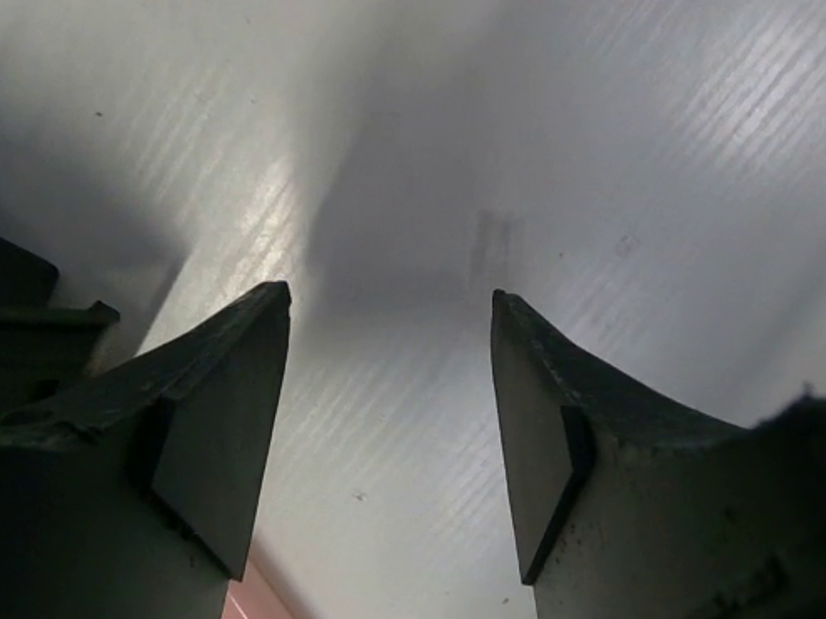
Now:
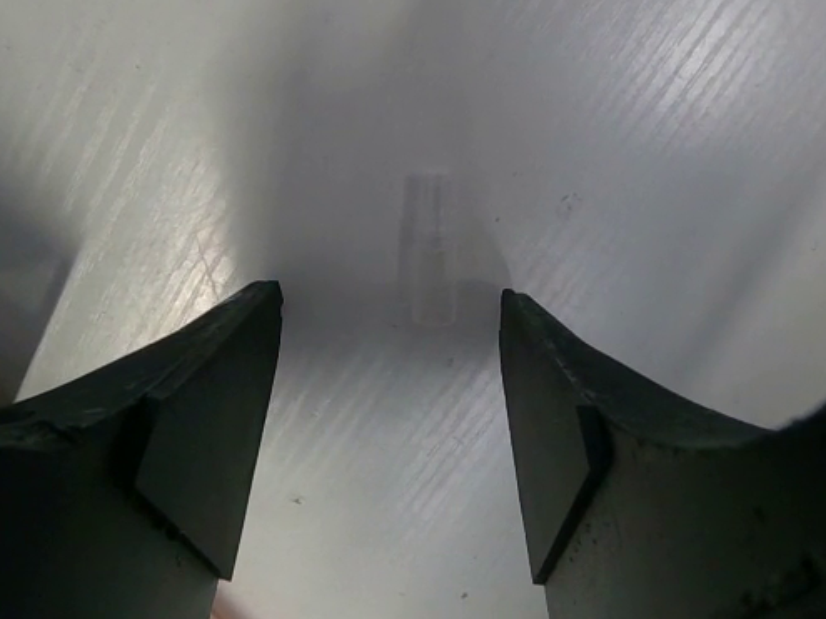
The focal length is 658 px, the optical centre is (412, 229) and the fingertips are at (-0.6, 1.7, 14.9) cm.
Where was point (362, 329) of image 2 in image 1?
[425, 344]
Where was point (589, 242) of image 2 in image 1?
[644, 281]
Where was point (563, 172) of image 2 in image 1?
[623, 216]
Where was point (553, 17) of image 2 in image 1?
[623, 74]
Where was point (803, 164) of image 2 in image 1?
out of view
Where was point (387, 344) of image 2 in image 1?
[449, 360]
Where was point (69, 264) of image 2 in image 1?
[178, 268]
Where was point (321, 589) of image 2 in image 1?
[375, 583]
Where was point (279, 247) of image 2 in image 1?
[354, 264]
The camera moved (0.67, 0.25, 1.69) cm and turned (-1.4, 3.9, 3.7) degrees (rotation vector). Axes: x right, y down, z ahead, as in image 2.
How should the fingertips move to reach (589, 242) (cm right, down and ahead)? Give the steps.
Same point in image 1: (644, 281)
Lens distortion: small
With the camera's turn undone = (644, 281) rotated by (1.4, -3.9, -3.7) degrees = (597, 251)
Parallax in y = 251 − 242 = 9 px, too small to triangulate
Estimated depth ≈ 15.2 cm
Right of the camera = (x − centre x) × depth ÷ focal length = (589 − 412) × 15.2 ÷ 658 = 4.1 cm
Down from the camera = (y − centre y) × depth ÷ focal length = (242 − 229) × 15.2 ÷ 658 = 0.3 cm
Offset = (right, down, depth) − fingertips = (4.1, 0.3, 15.2) − (-0.6, 1.7, 14.9) = (4.7, -1.4, 0.3) cm
Is that point where the fingertips would close? maybe
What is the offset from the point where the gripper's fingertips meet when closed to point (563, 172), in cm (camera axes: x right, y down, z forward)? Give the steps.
Same point in image 1: (623, 216)
Lens distortion: small
With the camera's turn undone = (623, 216) rotated by (1.4, -3.9, -3.7) degrees = (573, 188)
Parallax in y = 188 − 172 = 16 px
Pixels from centre = 188 − 229 = -41 px
Depth = (focal length × move down − pixels from centre × move ahead) ÷ parallax = (658 × 0.25 − (-41) × 1.69) ÷ 16 = (164.5 − (-69.29)) ÷ 16 = 233.79 ÷ 16 = 14.6 cm
Right of the camera = (x − centre x) × depth ÷ focal length = (563 − 412) × 14.6 ÷ 658 = 3.4 cm
Down from the camera = (y − centre y) × depth ÷ focal length = (172 − 229) × 14.6 ÷ 658 = -1.3 cm
Offset = (right, down, depth) − fingertips = (3.4, -1.3, 14.6) − (-0.6, 1.7, 14.9) = (4.0, -3.0, -0.3) cm
Is that point where the fingertips would close? no
